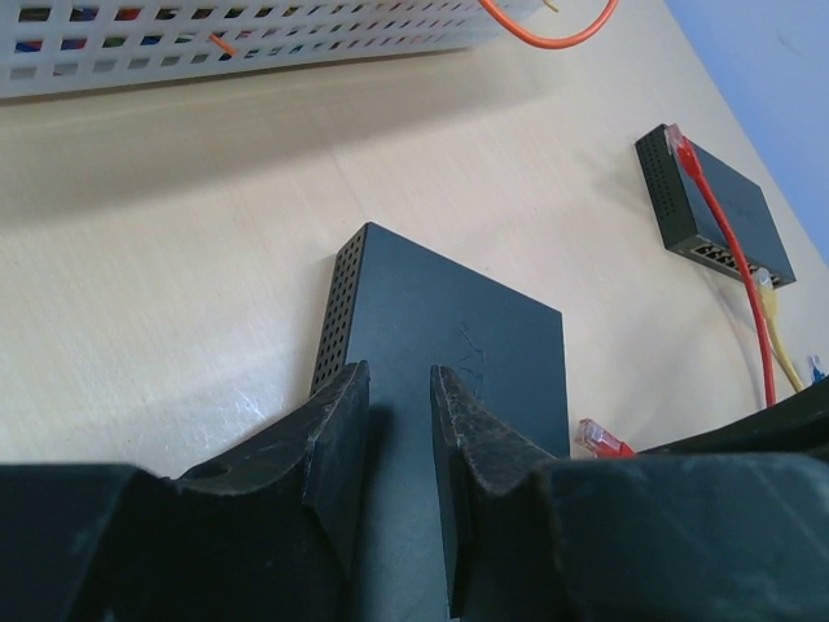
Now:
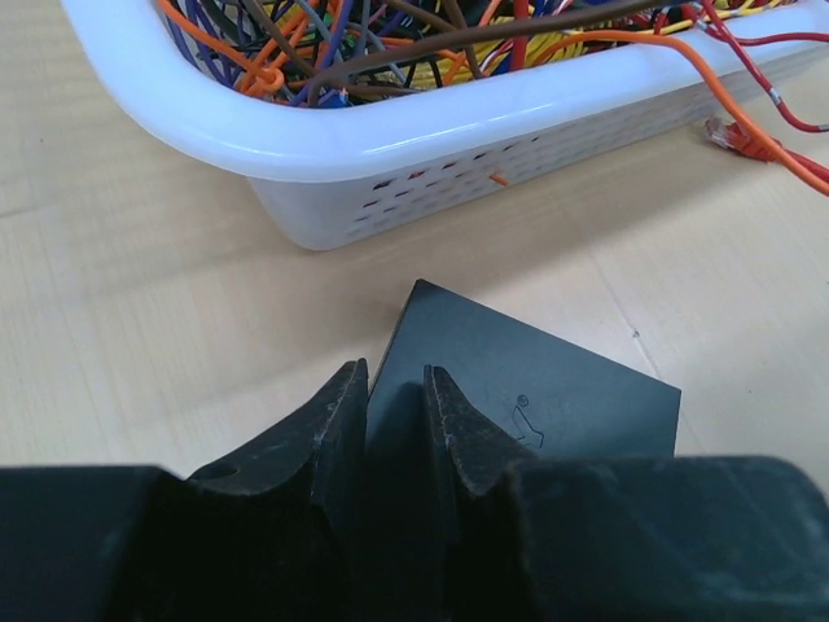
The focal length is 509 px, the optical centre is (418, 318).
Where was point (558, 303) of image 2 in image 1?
[299, 200]
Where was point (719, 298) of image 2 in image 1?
[451, 210]
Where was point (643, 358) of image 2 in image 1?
hidden
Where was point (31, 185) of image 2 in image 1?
out of view
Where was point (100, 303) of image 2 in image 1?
out of view
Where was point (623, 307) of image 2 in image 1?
[365, 210]
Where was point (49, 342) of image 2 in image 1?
out of view
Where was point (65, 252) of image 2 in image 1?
out of view
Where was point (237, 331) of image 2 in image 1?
out of view
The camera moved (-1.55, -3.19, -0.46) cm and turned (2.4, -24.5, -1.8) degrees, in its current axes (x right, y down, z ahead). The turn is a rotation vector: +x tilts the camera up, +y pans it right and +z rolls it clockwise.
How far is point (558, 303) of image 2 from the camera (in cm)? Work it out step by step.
Same point in image 1: (299, 200)
Lens distortion: small
Without the rotation = (299, 200) rotated by (-2.4, 24.5, 1.8) degrees = (524, 223)
Disparity in y = 223 - 303 = -80 px
Pixels from centre = 223 - 318 = -95 px
Depth = (focal length * move down - pixels from centre * move ahead) / disparity = (509 * (-3.19) - (-95) * (-0.46)) / (-80) = (-1623.71 - 43.7) / (-80) = -1667.41 / (-80) = 20.8 cm
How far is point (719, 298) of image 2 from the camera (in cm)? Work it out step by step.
Same point in image 1: (451, 210)
Lens distortion: small
Without the rotation = (451, 210) rotated by (-2.4, 24.5, 1.8) degrees = (693, 225)
Disparity in y = 225 - 298 = -73 px
Pixels from centre = 225 - 318 = -93 px
Depth = (focal length * move down - pixels from centre * move ahead) / disparity = (509 * (-3.19) - (-93) * (-0.46)) / (-73) = (-1623.71 - 42.78) / (-73) = -1666.49 / (-73) = 22.8 cm
